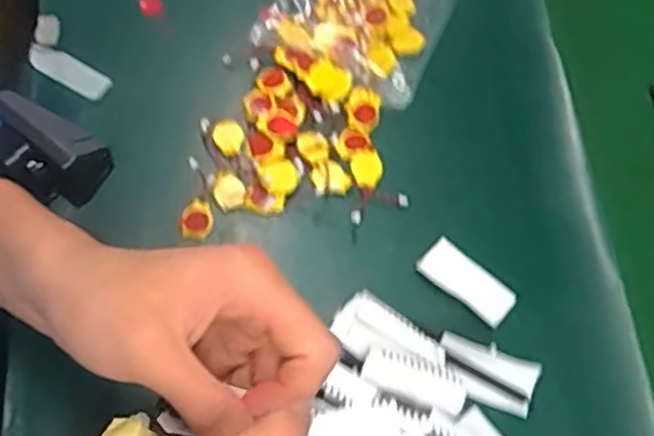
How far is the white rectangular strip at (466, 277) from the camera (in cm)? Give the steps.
Opposite edges: (425, 251), (506, 316)
Actual size ≈ 6.2 cm
Size in the image = √((506 − 425)² + (316 − 251)²) = 104 px
Focal length ≈ 740 px
Depth = focal length × actual size ÷ size in the image = 740 × 6.2 ÷ 104 = 44.1 cm
